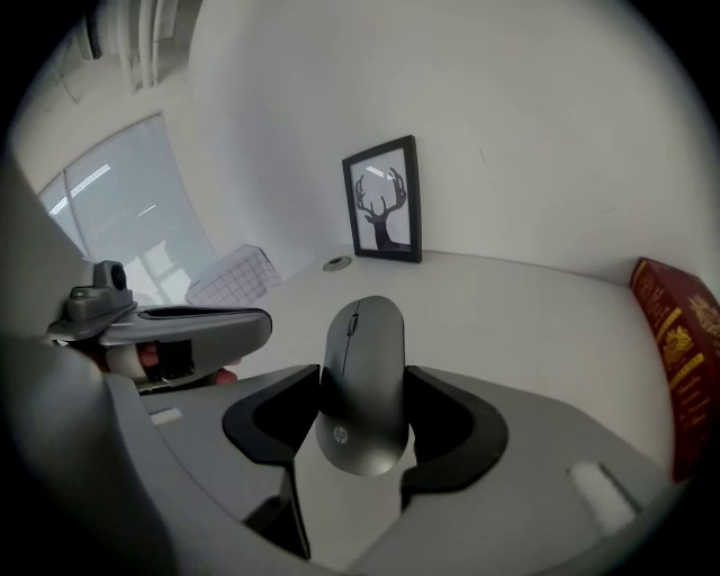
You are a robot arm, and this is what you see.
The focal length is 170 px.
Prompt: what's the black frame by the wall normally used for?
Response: it's used to display a picture.

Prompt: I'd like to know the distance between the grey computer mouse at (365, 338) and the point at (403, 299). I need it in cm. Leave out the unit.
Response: 14.5

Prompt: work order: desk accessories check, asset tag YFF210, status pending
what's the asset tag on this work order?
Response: the asset tag is YFF210.

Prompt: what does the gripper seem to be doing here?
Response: picking up or placing a mouse

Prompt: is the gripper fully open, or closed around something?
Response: closed around something

